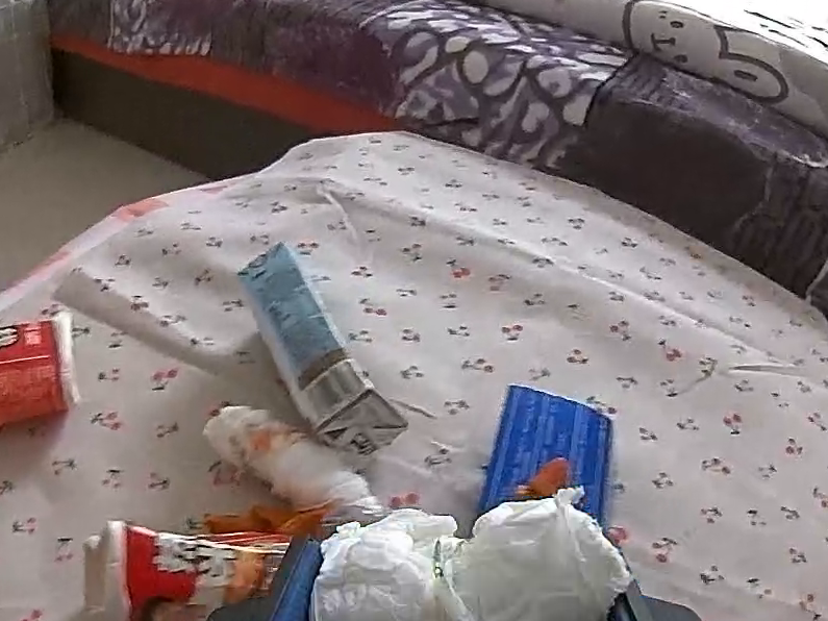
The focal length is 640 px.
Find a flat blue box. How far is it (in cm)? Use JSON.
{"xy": [546, 441], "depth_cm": 29.6}
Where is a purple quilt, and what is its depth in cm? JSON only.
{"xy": [561, 66], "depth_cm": 59.9}
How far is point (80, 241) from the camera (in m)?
0.42
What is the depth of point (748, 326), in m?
0.45
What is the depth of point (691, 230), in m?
0.58
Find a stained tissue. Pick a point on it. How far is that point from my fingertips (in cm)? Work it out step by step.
Where the fingertips would meet: pixel (455, 562), depth ≈ 13.1 cm
Stained tissue: pixel (275, 451), depth ≈ 28.4 cm
Forward = object depth − fingertip depth = 28.4 − 13.1 = 15.3 cm
Right of the fingertips ≈ -8.2 cm
Down from the fingertips ≈ -0.9 cm
Straight-line distance = √(forward² + right² + down²) = √(15.3² + (-8.2)² + (-0.9)²) = 17.4 cm
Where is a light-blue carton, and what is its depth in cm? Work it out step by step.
Position in the image: (311, 347)
Edges: (281, 377), (343, 337)
Size in pixels = √((343 − 281)² + (377 − 337)²) = 74 px
Physical size ≈ 3.6 cm
Distance = focal length × physical size / size in pixels = 640 × 3.6 / 74 = 31.1 cm
